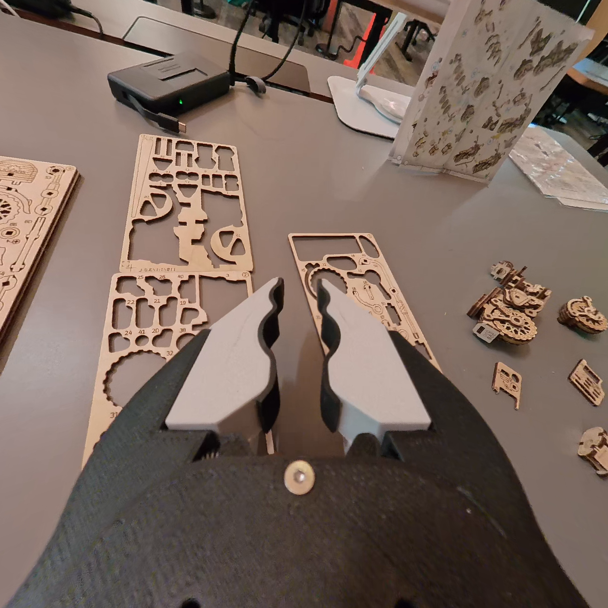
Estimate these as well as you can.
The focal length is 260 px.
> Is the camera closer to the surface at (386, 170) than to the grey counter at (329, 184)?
no
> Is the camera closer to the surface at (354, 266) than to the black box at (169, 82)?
yes
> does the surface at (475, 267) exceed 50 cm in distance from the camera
no
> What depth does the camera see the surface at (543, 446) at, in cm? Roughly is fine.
Close to 19 cm.
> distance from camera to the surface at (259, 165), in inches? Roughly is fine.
Maybe 11 in.
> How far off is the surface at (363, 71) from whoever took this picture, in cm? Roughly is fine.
It's 39 cm away.
